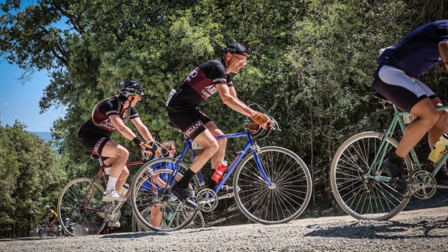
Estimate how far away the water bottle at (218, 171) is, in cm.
534.4
